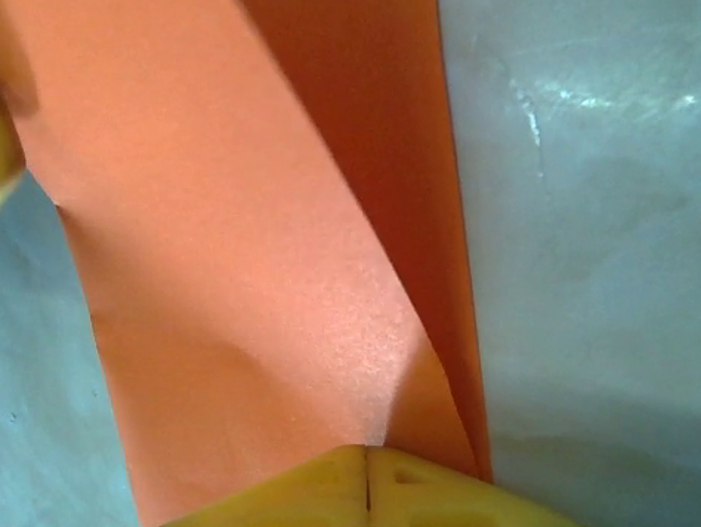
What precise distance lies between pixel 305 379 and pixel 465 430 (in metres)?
0.029

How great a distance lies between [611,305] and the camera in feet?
0.206

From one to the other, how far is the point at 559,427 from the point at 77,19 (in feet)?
0.319

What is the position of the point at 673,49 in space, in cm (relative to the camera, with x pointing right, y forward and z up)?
(3.0, 5.3, 2.0)

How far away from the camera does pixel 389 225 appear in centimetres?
7.7

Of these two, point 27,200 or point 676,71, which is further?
point 27,200

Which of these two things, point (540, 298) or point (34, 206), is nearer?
point (540, 298)

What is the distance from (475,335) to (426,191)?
0.76 inches

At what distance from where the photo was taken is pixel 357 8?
6.9 centimetres

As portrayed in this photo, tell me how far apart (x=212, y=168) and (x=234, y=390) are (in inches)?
1.69

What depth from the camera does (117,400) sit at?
14.3cm

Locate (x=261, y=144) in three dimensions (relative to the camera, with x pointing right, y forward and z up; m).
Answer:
(-0.013, 0.085, 0.017)

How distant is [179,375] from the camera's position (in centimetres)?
12.2

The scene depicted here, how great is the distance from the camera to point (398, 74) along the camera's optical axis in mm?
69

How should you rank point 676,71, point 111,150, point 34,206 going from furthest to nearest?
point 34,206 > point 111,150 > point 676,71

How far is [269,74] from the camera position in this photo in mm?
79

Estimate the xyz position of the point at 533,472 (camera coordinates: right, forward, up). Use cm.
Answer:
(2.4, 7.5, -2.7)

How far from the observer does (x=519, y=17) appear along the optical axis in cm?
6.1

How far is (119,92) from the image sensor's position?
99 mm

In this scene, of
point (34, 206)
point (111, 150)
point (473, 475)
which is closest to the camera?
point (473, 475)

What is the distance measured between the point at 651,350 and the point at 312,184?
0.047 m

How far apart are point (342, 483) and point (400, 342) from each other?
0.020 meters

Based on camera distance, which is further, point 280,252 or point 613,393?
point 280,252
